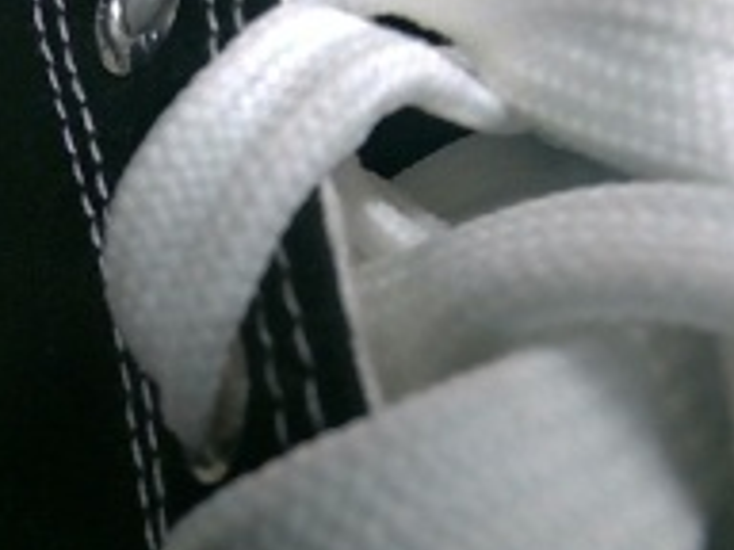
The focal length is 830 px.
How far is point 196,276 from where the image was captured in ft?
0.20

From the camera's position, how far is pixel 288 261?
0.196 ft

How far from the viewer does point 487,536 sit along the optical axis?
53 millimetres

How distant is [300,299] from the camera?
59 millimetres

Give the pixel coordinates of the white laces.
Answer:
[479,502]

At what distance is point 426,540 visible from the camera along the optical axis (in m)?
0.05

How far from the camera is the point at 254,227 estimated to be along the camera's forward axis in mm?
60

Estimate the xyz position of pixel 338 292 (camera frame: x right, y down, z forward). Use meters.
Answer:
(-0.002, 0.001, 0.058)

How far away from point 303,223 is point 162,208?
1.1cm

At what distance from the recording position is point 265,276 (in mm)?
60

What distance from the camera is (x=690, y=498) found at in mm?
58

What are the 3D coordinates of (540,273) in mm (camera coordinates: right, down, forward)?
(11, 0, 58)
